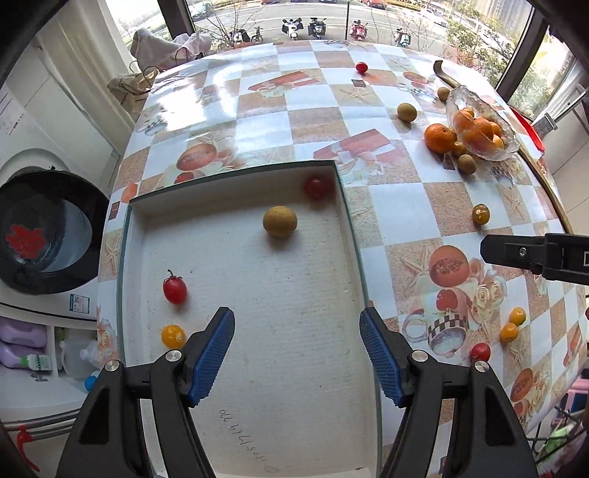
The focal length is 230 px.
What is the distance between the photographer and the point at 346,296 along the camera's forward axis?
18.1 cm

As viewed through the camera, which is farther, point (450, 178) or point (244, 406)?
point (450, 178)

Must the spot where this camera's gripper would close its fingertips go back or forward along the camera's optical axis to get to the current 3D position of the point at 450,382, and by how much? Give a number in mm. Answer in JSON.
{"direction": "back", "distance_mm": 72}

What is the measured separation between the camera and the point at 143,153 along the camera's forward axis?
0.249 m

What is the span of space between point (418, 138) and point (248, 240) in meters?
0.239

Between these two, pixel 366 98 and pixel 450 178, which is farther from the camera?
pixel 366 98

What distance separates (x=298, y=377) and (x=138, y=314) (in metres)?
0.164

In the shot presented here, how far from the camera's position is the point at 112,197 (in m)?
0.233

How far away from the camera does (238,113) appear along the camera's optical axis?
254 mm

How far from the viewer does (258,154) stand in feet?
0.753

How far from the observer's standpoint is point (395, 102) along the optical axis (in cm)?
25.2

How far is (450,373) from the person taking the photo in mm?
63

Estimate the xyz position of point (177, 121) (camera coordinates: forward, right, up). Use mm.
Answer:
(262, -175, 191)

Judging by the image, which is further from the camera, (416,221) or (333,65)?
(333,65)

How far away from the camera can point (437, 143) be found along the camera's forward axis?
20.7 cm

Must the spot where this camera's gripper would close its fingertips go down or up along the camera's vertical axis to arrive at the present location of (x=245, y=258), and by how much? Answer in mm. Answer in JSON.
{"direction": "up", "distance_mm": 29}

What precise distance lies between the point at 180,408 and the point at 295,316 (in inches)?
5.25

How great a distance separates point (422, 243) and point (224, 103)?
1.019ft

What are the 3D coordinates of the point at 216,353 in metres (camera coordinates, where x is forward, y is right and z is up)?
(0.086, -0.034, -0.044)

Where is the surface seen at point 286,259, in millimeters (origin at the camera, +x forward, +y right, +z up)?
(191, -8, -7)

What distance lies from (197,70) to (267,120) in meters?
0.248

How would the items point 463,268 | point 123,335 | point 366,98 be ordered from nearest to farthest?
point 123,335 < point 463,268 < point 366,98

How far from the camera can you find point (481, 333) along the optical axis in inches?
6.40

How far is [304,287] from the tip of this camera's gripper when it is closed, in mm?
54

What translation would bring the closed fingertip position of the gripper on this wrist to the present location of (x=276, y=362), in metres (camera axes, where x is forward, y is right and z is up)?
(0.036, -0.016, -0.054)

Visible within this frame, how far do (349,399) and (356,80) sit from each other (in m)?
0.407

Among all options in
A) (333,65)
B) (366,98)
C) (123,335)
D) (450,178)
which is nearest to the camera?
(123,335)
